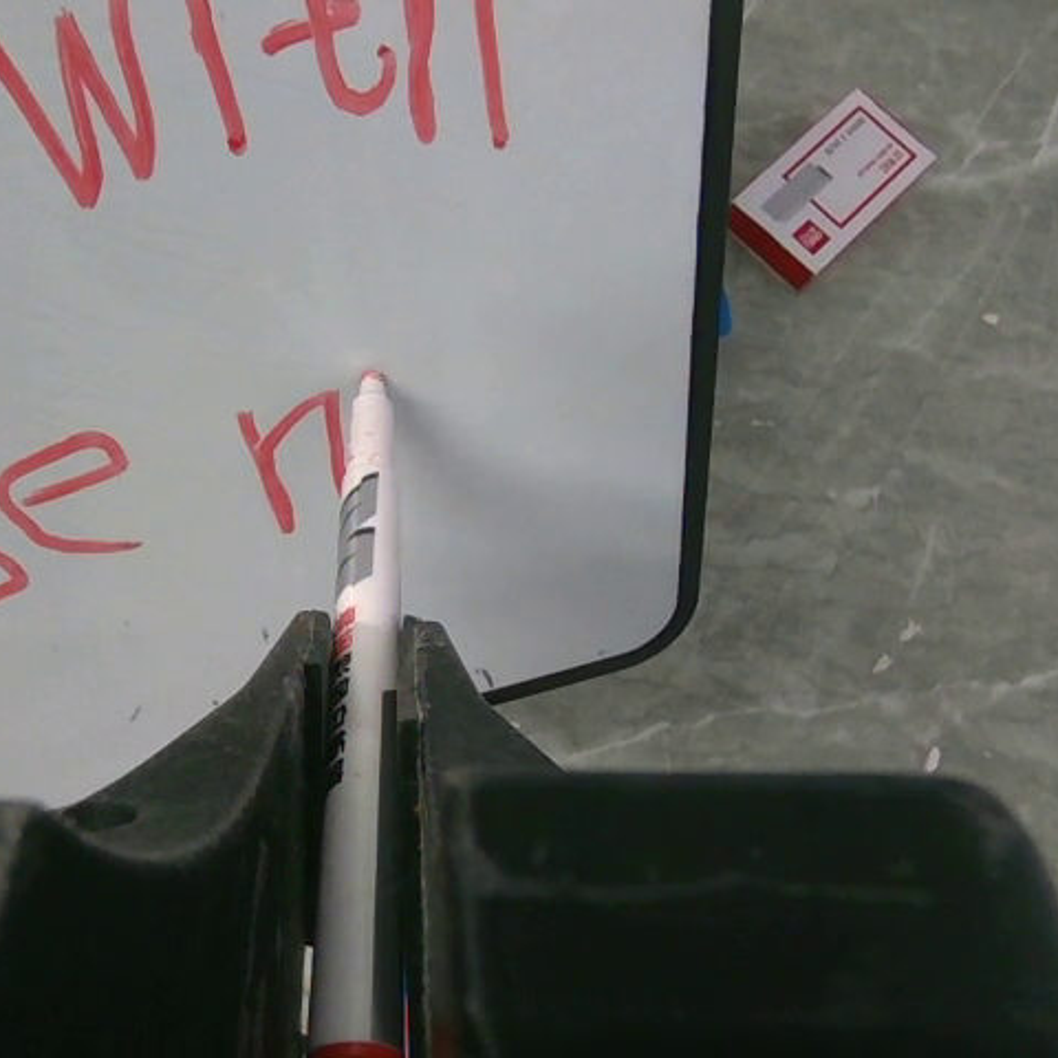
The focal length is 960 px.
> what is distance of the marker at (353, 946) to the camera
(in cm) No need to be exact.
10
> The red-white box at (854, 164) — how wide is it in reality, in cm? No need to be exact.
4
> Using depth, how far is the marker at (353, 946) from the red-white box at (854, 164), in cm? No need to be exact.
32
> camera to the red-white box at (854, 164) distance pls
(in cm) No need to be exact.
32
